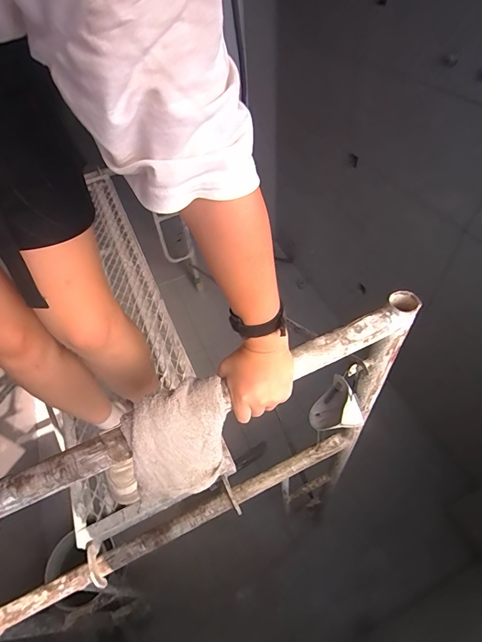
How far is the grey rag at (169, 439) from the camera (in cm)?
44.9
